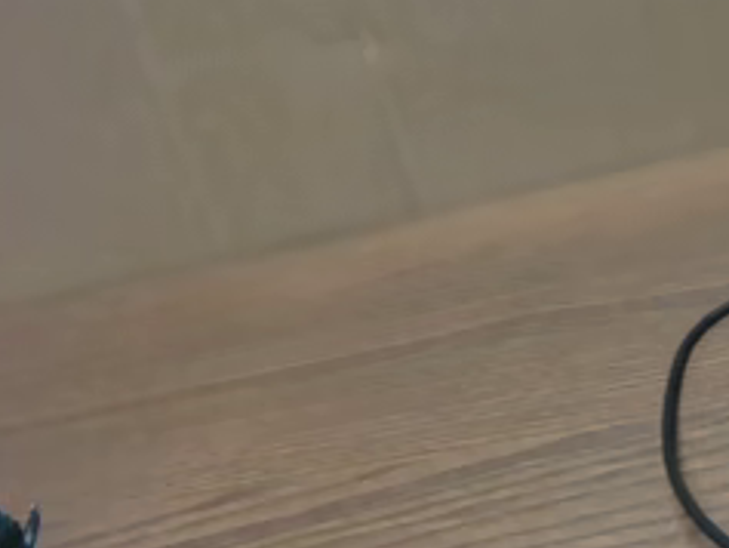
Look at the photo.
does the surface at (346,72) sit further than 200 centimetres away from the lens no
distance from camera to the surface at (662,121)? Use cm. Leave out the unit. 59.7
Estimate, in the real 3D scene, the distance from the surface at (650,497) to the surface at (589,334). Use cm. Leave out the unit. 12.0
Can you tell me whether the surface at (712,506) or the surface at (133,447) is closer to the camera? surface at (712,506)
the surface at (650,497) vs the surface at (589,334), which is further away surface at (589,334)
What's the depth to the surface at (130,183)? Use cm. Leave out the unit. 71.5
